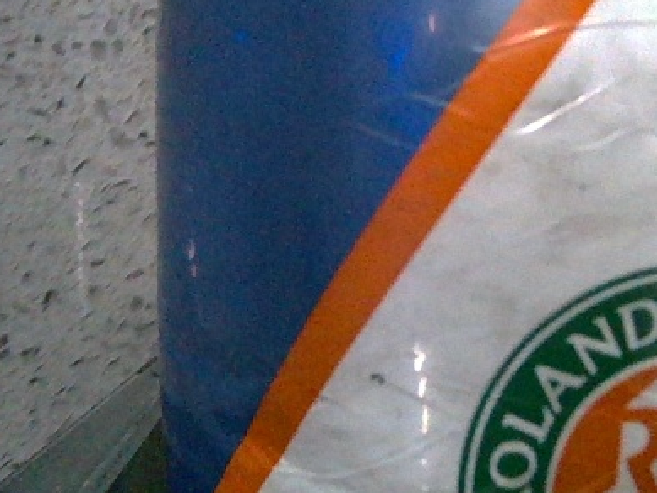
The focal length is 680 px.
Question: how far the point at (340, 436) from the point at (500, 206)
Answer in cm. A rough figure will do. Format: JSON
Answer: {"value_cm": 3}

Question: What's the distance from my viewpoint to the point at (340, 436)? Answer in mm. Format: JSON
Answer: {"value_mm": 64}

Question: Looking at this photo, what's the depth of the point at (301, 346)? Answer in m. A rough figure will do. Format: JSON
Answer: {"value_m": 0.06}

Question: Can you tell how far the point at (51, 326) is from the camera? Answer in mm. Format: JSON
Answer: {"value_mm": 104}

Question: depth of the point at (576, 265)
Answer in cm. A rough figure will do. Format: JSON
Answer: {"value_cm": 6}

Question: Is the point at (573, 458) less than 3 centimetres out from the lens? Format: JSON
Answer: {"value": false}

